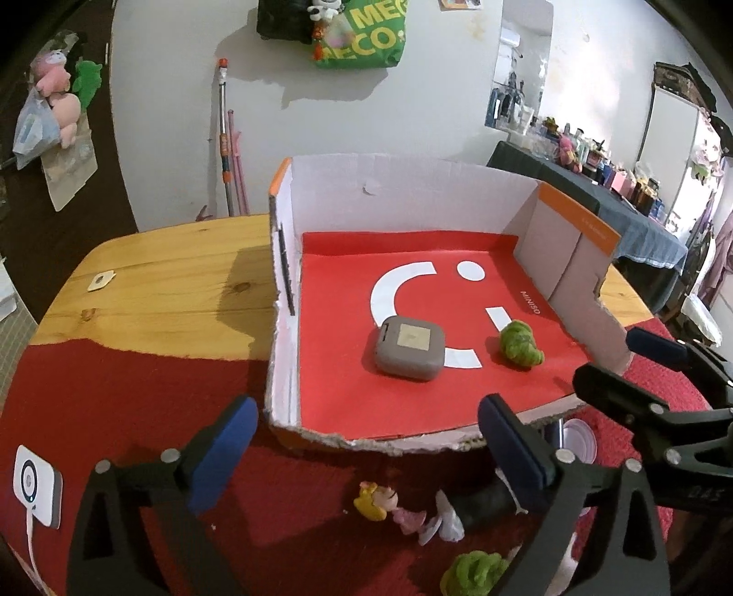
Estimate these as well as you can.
The vector from the small blonde figurine at [389, 504] to the point at [571, 292] has a length of 259 mm.
By my estimate, the small blonde figurine at [389, 504] is 121 mm from the camera.
The point at [389, 505] has a depth from the camera of 121 mm.
The real-world distance between the point at [170, 275] and the point at [389, 505] is approximately 317 mm.
The distance between the lens and the point at [170, 275] is 266 mm.
From the viewpoint of this photo, the point at [544, 270] is 271 mm away.
By my estimate, the point at [571, 292] is 233 mm from the camera.
The depth at the point at [283, 443] is 145 mm.
